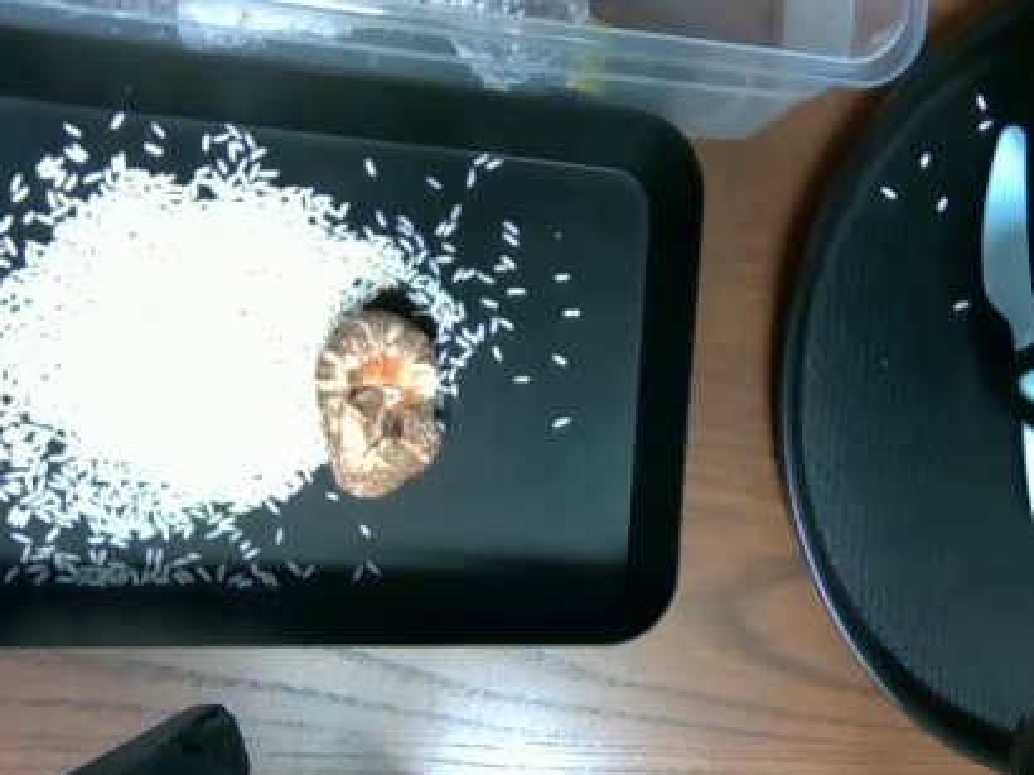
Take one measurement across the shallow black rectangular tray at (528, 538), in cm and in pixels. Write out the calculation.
True span: about 19.5 cm
Edges: (259, 61), (259, 642)
Apparent span = 642 - 61 = 581 px
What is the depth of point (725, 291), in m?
0.332
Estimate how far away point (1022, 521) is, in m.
0.369
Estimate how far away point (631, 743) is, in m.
0.341
